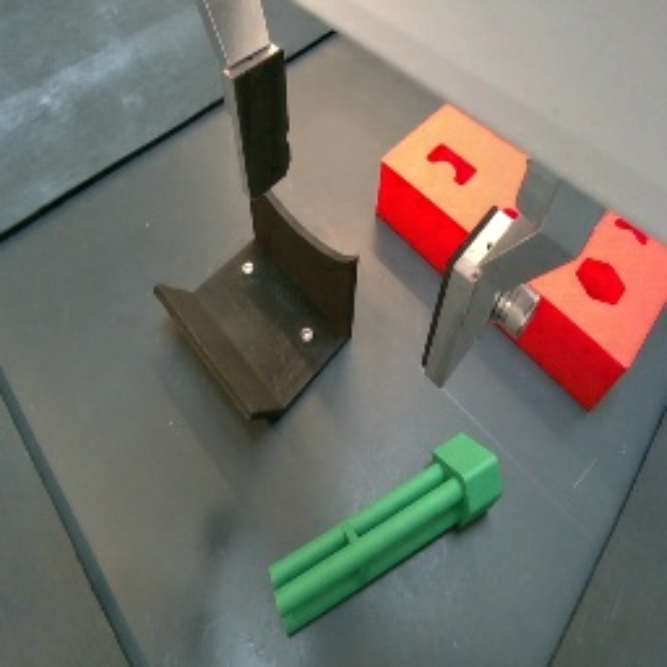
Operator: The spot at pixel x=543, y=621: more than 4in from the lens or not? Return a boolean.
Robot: true
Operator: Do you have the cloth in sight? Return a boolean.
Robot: false
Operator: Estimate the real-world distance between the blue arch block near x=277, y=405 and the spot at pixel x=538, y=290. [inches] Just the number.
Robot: blue arch block not visible
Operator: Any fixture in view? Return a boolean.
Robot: true
